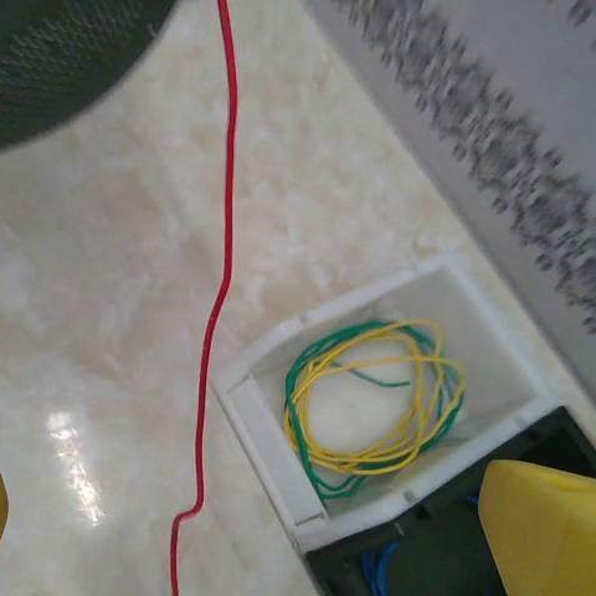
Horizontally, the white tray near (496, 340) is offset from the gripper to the right.
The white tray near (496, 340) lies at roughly 31.8 centimetres from the camera.
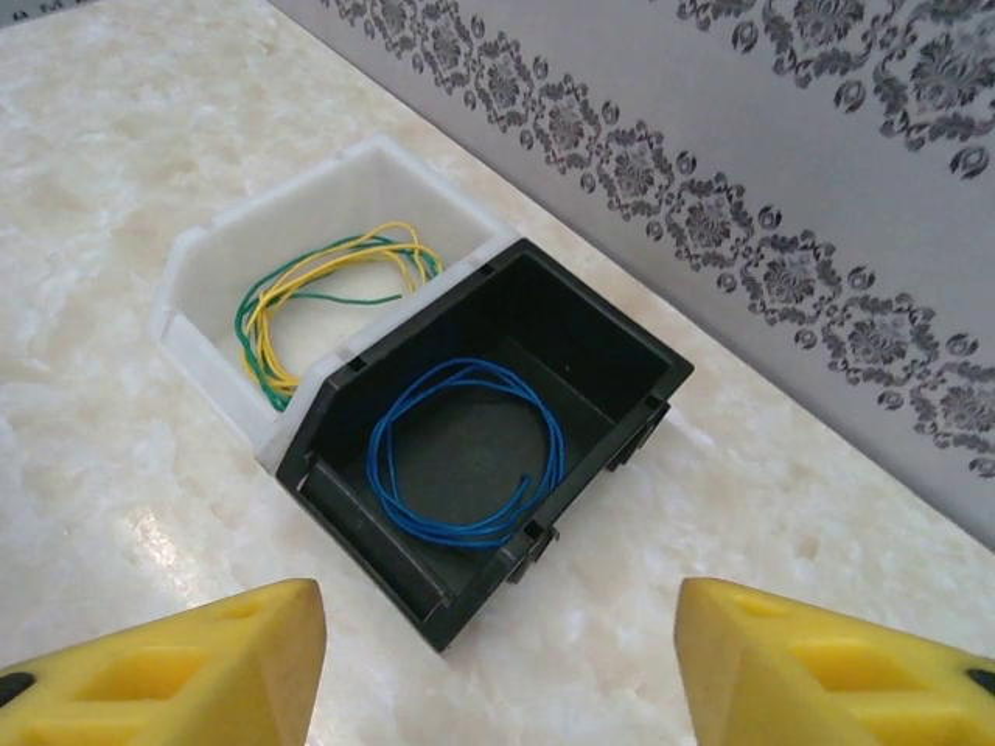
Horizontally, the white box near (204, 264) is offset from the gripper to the left.
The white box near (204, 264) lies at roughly 33.3 centimetres from the camera.
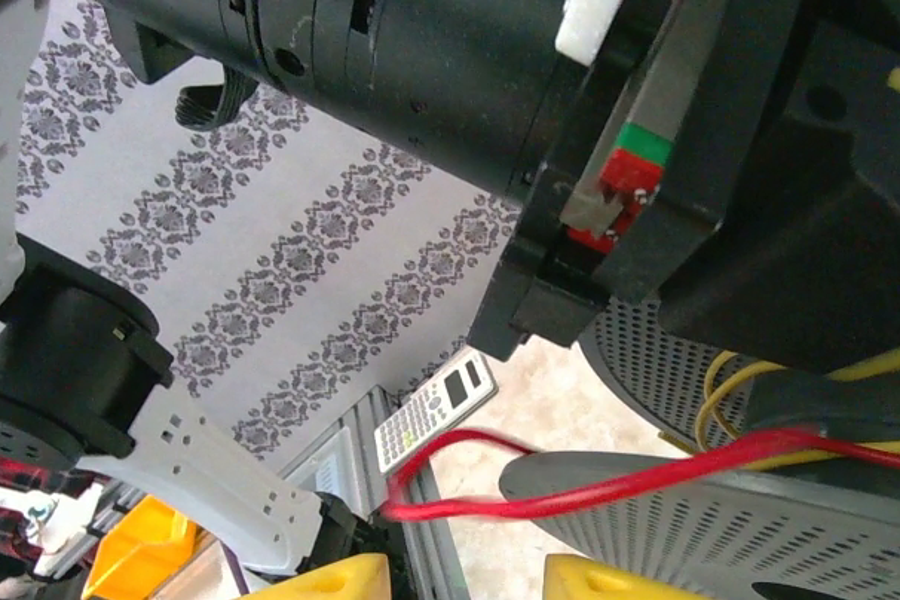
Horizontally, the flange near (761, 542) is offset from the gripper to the right.
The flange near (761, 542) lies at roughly 11.1 centimetres from the camera.
